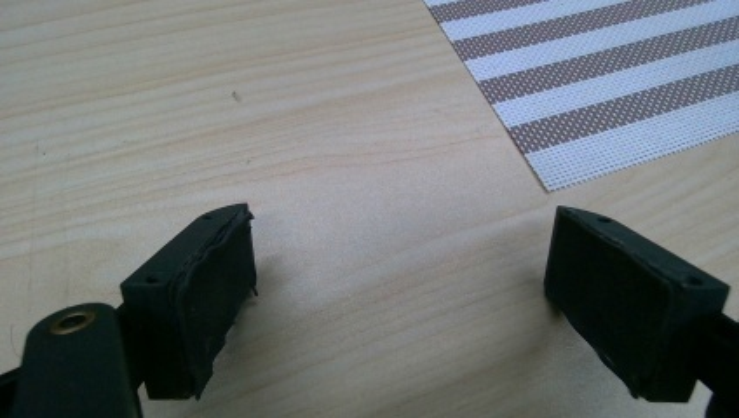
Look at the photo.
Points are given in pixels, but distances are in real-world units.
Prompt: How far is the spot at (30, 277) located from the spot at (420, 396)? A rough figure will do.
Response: 11 cm

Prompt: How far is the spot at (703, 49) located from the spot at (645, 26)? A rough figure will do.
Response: 2 cm

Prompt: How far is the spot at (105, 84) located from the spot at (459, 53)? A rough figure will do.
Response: 13 cm

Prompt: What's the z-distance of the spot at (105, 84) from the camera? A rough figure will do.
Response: 13 cm

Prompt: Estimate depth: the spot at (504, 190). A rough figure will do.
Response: 11 cm

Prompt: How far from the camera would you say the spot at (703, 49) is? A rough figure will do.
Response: 15 cm

